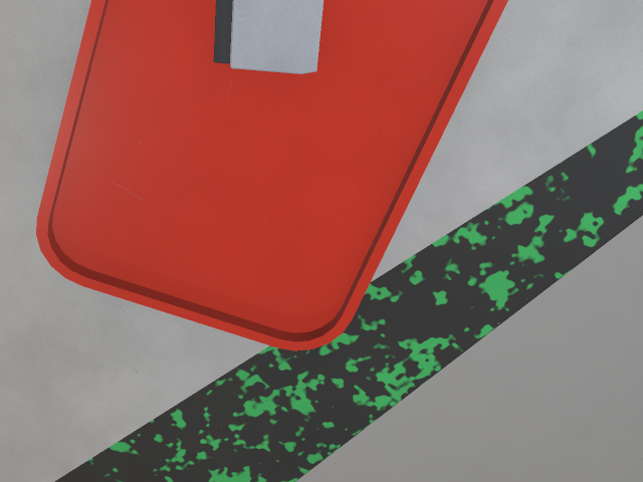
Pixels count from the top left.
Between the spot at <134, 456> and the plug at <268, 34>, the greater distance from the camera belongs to the spot at <134, 456>.
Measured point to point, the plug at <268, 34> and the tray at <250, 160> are 60 mm apart.
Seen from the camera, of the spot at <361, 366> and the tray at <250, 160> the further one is the spot at <361, 366>.
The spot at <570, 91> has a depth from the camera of 348 mm.
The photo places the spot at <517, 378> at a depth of 1207 mm.
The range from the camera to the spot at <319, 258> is 380 mm.
